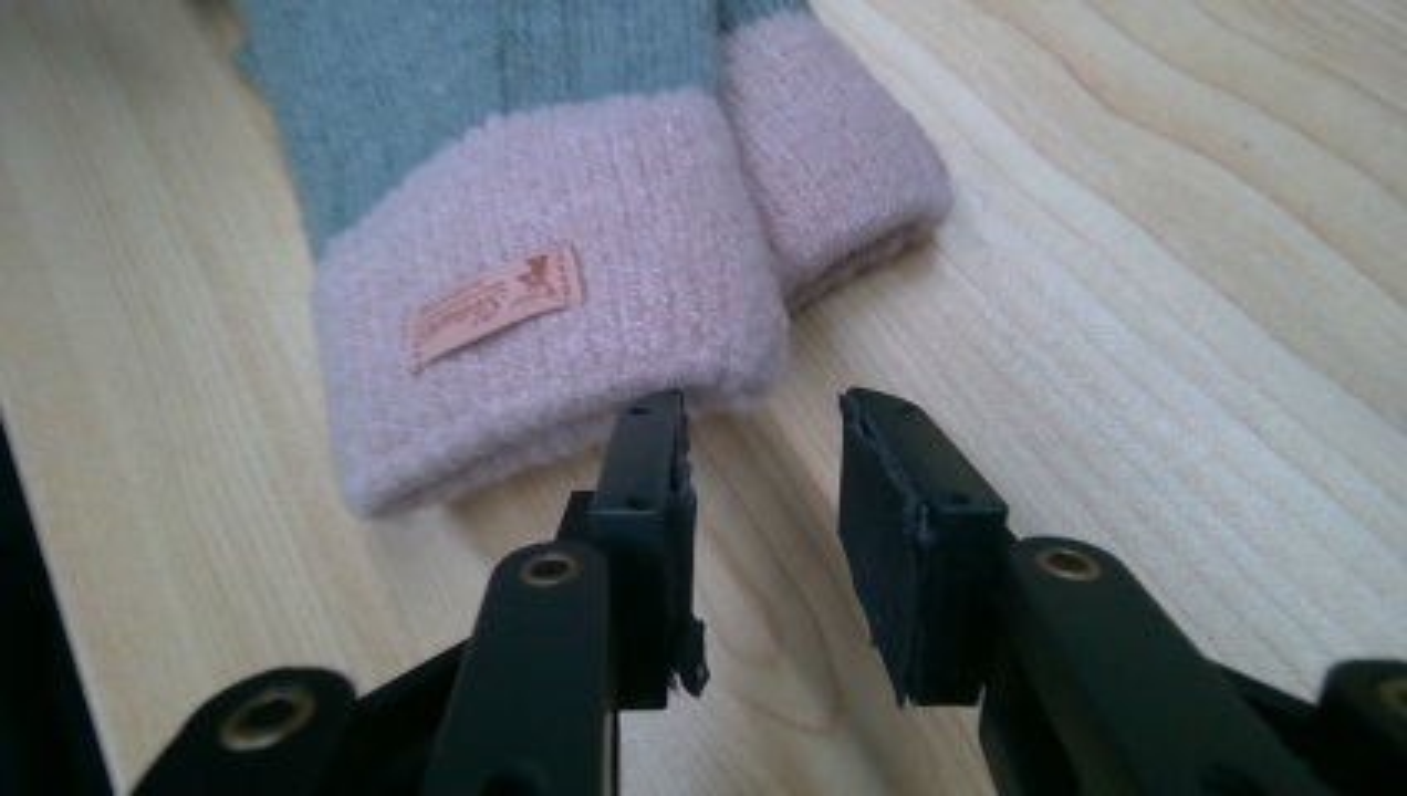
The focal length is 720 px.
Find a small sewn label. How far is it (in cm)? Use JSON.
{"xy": [529, 290], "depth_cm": 12.1}
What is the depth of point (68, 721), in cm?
14.7
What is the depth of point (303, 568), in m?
0.138
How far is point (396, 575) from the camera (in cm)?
13.4
